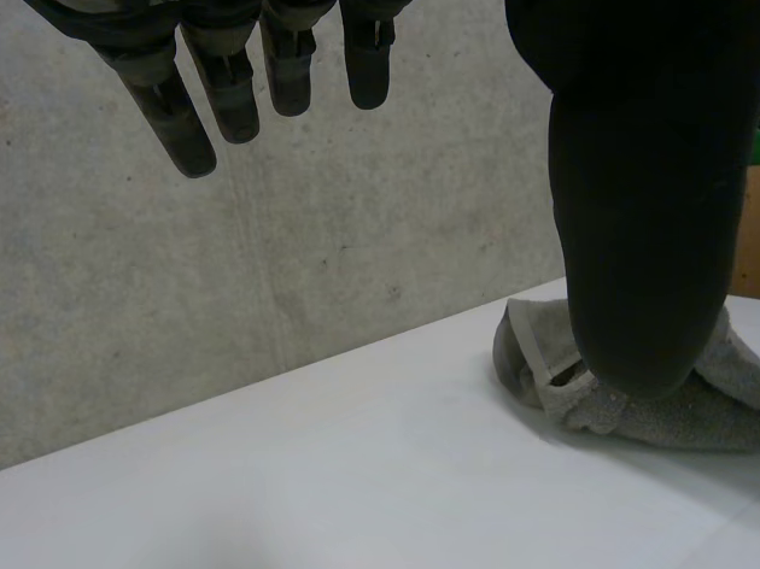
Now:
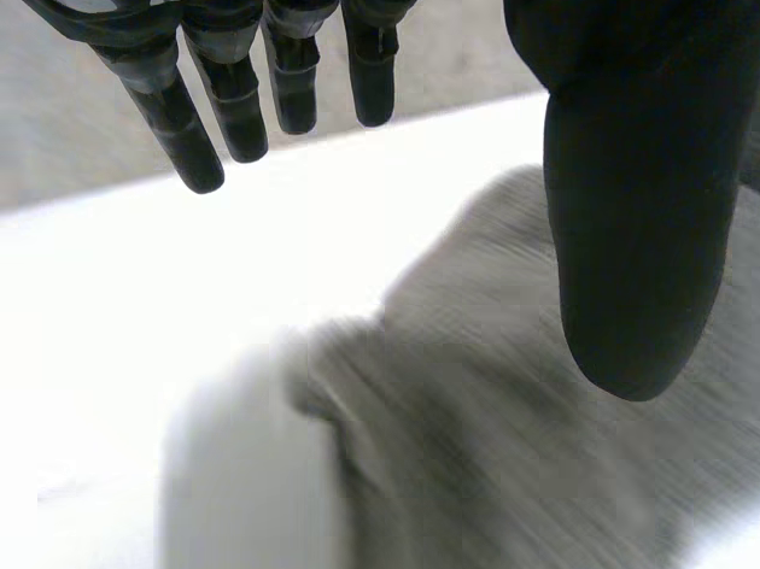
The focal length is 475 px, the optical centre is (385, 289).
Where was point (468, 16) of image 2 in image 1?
[397, 255]
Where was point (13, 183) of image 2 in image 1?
out of view
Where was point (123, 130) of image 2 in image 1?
[38, 401]
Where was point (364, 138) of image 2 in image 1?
[304, 381]
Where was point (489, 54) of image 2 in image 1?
[419, 284]
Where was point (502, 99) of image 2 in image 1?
[436, 320]
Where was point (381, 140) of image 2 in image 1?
[322, 387]
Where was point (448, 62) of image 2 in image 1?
[381, 295]
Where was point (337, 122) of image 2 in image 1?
[275, 362]
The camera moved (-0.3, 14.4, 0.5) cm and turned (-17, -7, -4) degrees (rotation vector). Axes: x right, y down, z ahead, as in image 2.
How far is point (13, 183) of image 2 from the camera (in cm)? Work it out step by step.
In image 1: out of view, so can't triangulate
Depth ≈ 62.2 cm
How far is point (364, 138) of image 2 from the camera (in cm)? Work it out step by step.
In image 1: (304, 381)
Lens distortion: small
Without the rotation = (304, 381) rotated by (17, 7, 4) degrees = (363, 235)
Disparity in y = 235 − 138 = 97 px
Pixels from centre = 235 − 289 = -54 px
Depth = (focal length × move down − pixels from centre × move ahead) ÷ disparity = (475 × 14.4 − (-54) × 0.5) ÷ 97 = (6840 − (-27)) ÷ 97 = 6867 ÷ 97 = 70.8 cm
